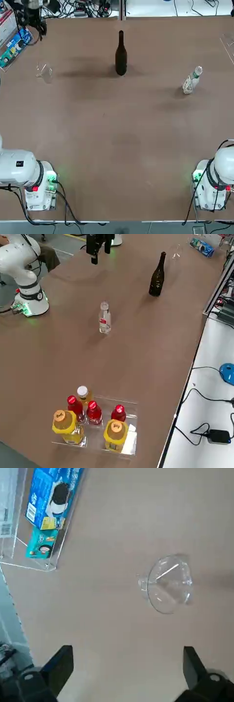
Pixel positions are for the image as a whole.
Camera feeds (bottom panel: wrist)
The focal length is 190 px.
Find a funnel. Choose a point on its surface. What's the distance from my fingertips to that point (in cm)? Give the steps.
Where the fingertips would meet: pixel (129, 649), depth ≈ 15.6 cm
Funnel: pixel (168, 583), depth ≈ 42.0 cm
Forward = object depth − fingertip depth = 42.0 − 15.6 = 26.4 cm
Right of the fingertips ≈ 7.3 cm
Down from the fingertips ≈ -5.9 cm
Straight-line distance = √(forward² + right² + down²) = √(26.4² + 7.3² + (-5.9)²) = 28.0 cm
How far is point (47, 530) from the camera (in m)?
0.443
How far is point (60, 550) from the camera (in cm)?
51.2
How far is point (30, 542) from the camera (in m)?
0.466
